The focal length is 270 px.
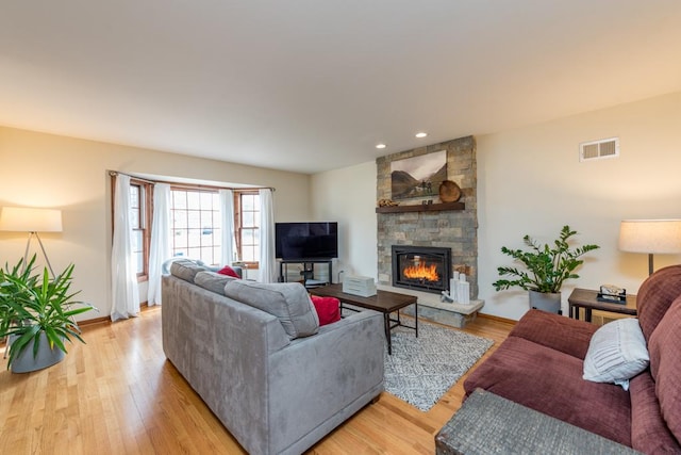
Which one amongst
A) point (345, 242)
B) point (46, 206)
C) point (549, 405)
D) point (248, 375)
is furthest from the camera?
point (345, 242)

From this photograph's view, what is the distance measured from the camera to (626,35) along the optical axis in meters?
1.71

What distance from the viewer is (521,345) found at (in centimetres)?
172

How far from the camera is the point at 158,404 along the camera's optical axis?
1.99 meters

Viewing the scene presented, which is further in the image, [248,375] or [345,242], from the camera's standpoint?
[345,242]

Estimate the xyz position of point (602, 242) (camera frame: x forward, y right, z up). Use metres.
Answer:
(2.88, 2.75, -0.16)

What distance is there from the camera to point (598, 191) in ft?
9.46

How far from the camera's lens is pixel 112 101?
2.49 m

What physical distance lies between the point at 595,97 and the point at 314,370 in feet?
11.1

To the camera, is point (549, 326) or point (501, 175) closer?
point (549, 326)

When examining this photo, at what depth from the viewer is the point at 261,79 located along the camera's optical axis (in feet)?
7.06

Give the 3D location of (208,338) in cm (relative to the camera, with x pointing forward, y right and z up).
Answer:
(182, -88, -73)

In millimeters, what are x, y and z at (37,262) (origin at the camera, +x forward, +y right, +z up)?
(3254, -3587, -416)

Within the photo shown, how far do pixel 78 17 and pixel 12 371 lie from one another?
298 cm

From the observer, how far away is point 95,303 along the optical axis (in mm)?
3602

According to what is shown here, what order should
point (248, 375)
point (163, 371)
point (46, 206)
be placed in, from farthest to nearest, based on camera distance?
point (46, 206), point (163, 371), point (248, 375)

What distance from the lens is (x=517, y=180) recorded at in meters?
3.39

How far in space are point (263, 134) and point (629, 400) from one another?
3.65 meters

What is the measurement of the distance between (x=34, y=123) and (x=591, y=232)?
6.09 meters

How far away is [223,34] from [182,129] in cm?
190

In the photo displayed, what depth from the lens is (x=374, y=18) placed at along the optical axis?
1.55 meters

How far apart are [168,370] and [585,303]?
12.3 feet

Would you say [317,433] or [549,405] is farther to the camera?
[317,433]
